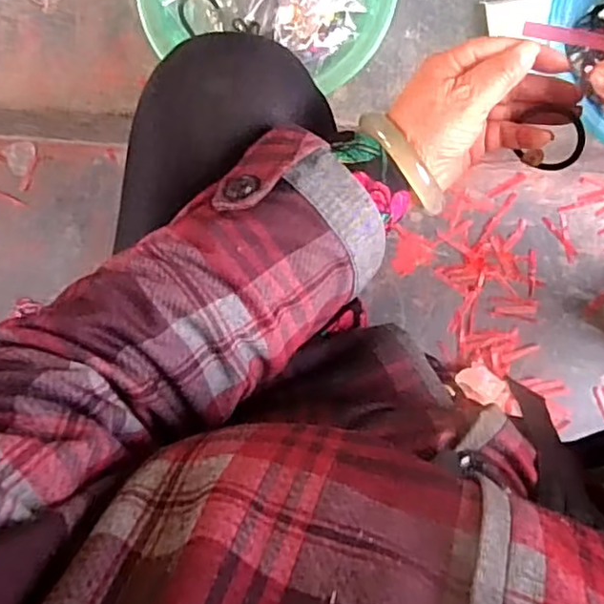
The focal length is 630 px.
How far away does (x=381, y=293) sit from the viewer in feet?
2.65

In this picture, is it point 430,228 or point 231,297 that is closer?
point 231,297

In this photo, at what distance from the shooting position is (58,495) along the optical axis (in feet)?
0.80

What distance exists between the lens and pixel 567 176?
75.2cm

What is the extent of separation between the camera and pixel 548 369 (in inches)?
30.75

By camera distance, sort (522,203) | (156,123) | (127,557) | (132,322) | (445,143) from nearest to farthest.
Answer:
(127,557)
(132,322)
(445,143)
(156,123)
(522,203)

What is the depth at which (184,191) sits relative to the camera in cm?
37.4

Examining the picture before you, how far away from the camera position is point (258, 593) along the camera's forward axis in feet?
0.70

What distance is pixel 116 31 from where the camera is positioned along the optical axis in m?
0.64

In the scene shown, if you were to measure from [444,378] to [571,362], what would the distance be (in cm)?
43.8

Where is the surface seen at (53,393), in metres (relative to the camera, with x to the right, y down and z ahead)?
(-0.100, 0.035, 0.277)

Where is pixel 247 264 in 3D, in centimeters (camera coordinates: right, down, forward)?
(-2.7, -2.1, 33.1)

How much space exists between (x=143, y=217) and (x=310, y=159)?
0.398 feet

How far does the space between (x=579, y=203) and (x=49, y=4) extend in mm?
648

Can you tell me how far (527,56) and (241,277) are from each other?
207 mm

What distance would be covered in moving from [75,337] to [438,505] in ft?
0.56

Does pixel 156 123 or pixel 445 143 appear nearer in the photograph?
pixel 445 143

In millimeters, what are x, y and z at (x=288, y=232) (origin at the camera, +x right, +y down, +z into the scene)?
(-7, -38, 338)

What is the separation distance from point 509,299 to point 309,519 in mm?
605

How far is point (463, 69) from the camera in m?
0.35

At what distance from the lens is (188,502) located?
0.804 feet

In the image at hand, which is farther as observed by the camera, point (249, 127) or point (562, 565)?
point (249, 127)

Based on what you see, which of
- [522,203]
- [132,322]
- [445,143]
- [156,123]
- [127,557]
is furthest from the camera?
[522,203]
